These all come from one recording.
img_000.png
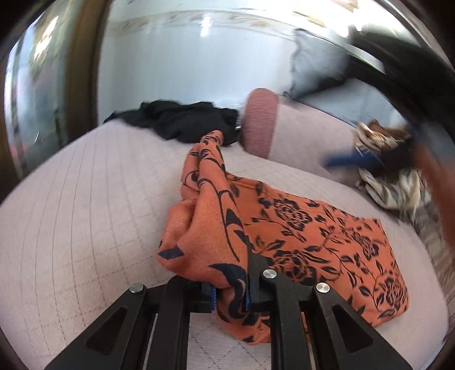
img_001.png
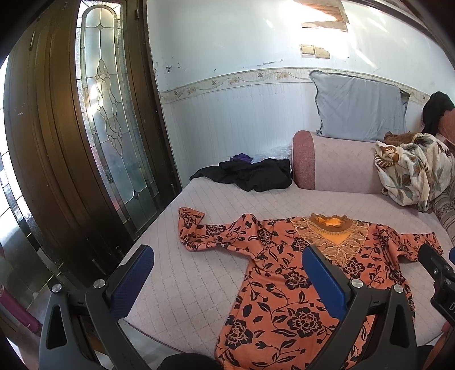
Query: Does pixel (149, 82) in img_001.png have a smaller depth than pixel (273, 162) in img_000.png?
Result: no
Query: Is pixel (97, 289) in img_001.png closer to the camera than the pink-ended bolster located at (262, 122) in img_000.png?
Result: yes
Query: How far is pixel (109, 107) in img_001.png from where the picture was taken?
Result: 29.9 inches
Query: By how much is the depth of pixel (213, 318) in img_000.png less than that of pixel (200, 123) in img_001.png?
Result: 39.8 inches
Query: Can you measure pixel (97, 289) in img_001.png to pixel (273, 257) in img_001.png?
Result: 17.5 inches
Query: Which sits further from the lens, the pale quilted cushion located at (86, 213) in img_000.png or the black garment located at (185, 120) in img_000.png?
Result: the black garment
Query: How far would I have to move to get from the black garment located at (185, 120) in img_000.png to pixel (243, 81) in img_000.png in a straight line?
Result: 17.2 inches
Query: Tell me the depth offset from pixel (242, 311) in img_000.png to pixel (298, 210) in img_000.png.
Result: 9.3 inches
